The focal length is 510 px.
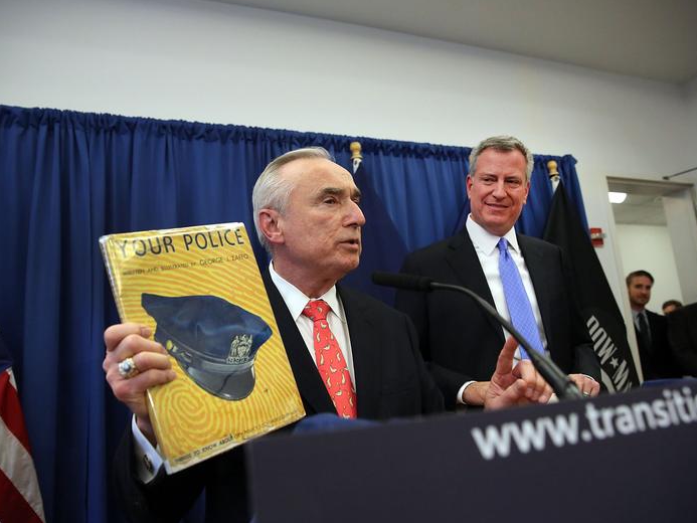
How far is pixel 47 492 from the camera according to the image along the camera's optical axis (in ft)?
6.76

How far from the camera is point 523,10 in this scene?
11.3 feet

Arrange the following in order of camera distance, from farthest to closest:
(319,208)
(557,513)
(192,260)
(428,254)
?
1. (428,254)
2. (319,208)
3. (192,260)
4. (557,513)

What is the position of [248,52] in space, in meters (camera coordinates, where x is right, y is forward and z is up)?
(-0.61, 3.12, 1.27)

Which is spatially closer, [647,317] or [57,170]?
[57,170]

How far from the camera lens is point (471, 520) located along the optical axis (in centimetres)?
39

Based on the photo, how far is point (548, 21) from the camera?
11.7ft

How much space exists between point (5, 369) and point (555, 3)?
3714 millimetres

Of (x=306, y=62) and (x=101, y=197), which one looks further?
(x=306, y=62)

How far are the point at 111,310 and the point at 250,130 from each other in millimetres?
1213

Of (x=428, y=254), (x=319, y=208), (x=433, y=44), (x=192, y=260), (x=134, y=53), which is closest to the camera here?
(x=192, y=260)

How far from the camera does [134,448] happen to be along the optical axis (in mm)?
1099

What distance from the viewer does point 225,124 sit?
2942 millimetres

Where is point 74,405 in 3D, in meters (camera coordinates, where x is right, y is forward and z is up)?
(-1.19, 2.23, -0.63)

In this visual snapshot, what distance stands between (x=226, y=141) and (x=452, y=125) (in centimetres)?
163

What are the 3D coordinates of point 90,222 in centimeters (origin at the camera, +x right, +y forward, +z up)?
(-122, 242, 18)

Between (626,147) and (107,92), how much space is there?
390 cm

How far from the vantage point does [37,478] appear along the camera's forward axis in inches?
80.8

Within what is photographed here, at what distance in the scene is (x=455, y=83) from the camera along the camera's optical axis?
370 centimetres

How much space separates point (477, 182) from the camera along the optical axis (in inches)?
94.5

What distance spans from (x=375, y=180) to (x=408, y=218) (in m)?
0.31

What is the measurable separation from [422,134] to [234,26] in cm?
137

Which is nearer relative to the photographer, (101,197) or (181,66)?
(101,197)
